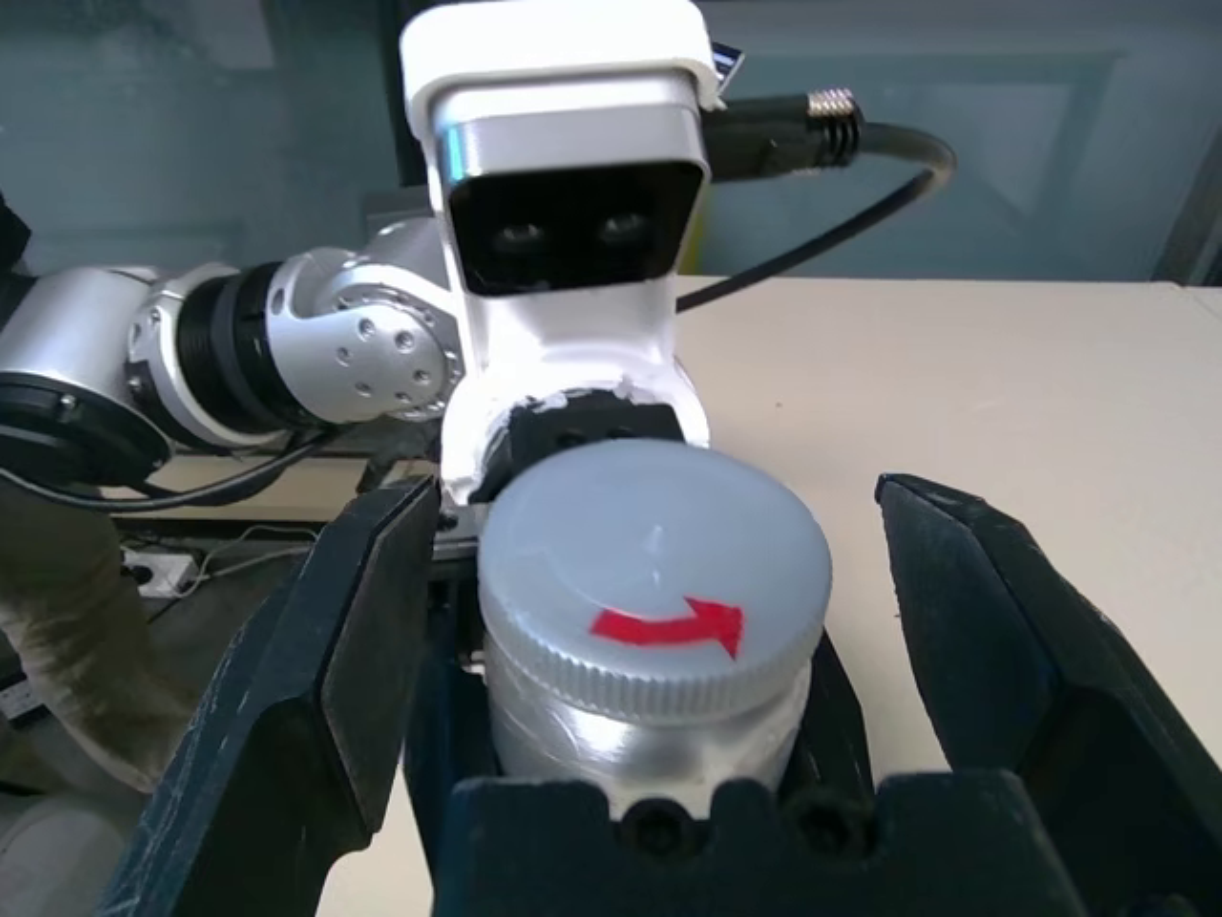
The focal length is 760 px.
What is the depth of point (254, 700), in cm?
7.4
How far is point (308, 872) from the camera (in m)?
0.080
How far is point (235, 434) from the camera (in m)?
0.283
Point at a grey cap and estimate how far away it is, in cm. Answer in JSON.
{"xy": [655, 577], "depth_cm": 11.0}
